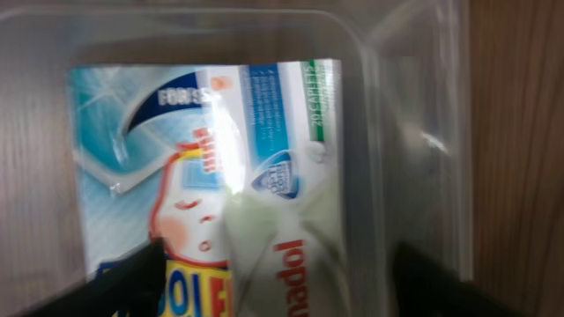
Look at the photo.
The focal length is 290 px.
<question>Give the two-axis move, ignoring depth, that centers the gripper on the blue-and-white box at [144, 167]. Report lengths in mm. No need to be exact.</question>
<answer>left by 58 millimetres, up by 16 millimetres</answer>
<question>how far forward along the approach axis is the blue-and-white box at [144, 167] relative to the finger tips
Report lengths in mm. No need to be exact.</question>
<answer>38 millimetres</answer>
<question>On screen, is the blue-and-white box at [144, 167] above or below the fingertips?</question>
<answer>above</answer>
